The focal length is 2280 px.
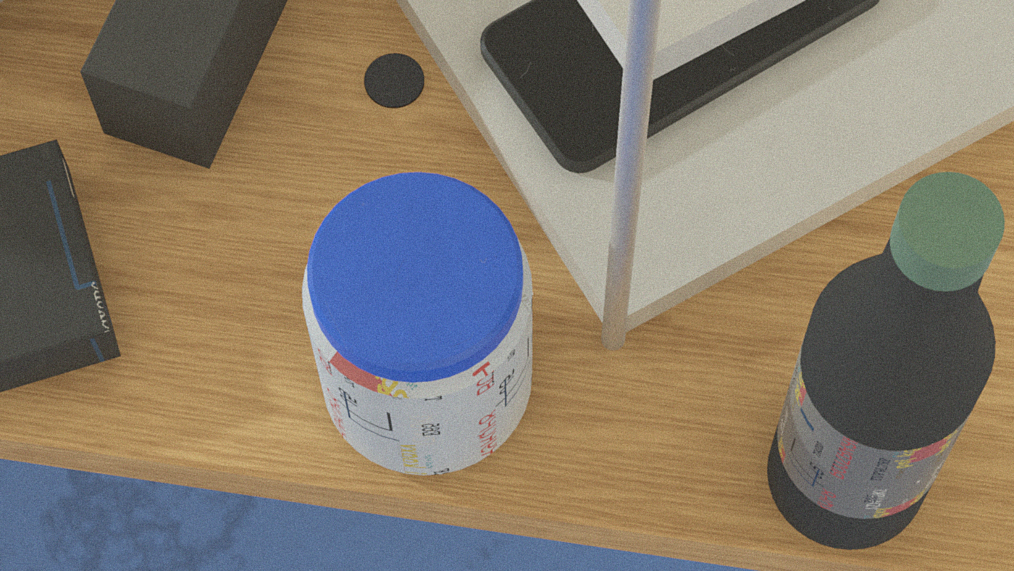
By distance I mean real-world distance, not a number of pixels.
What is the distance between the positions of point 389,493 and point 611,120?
169mm

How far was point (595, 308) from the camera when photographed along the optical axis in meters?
0.883

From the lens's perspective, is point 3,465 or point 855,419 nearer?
point 855,419

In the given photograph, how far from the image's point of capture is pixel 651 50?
660 millimetres

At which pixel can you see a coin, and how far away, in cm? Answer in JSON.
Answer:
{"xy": [394, 80], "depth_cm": 92.3}

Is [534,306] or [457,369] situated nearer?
[457,369]

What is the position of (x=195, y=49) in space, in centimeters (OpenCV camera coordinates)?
(-11.9, -9.0, 87.0)

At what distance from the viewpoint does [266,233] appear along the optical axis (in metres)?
0.899

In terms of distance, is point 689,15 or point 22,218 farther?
point 22,218

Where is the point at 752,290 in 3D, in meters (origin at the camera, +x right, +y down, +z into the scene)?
(0.096, 0.002, 0.888)

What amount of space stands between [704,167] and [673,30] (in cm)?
21.7

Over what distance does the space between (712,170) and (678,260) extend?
4.1 centimetres

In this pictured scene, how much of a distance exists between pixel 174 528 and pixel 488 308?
91.3 centimetres

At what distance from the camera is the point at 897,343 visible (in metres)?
0.693

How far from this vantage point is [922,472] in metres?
0.773

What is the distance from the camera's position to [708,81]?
2.937 ft

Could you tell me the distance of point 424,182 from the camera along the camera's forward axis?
78.6cm

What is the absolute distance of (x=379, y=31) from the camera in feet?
3.065
